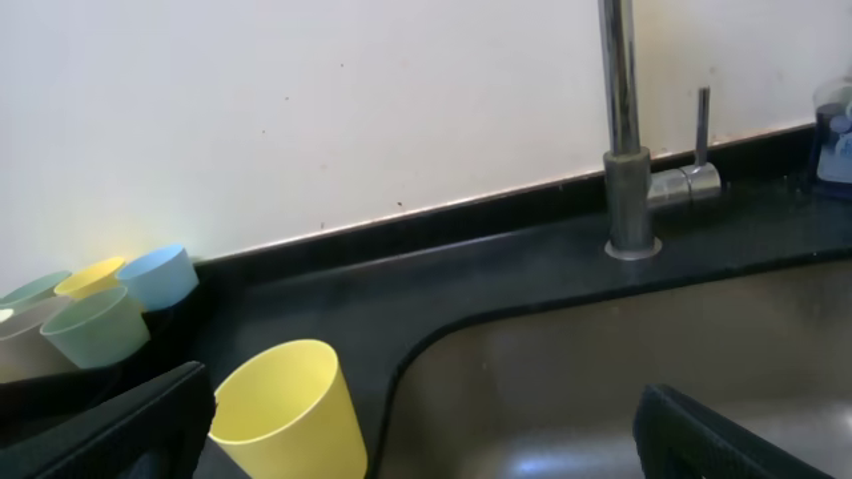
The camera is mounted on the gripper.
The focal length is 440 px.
Input: How much reach is still needed along the approach axis to get level with the faucet near column 643, row 192? I need it in cm. Reply in plain English.
Output: The remaining forward travel before the fingers are even with the faucet near column 643, row 192 is 28.8 centimetres.
Input: Need the left-right offset of the faucet near column 643, row 192 wrt the fingertips. I need it in cm. Reply in plain English.
Output: Measured sideways from the fingers, the position of the faucet near column 643, row 192 is 18.5 centimetres right.
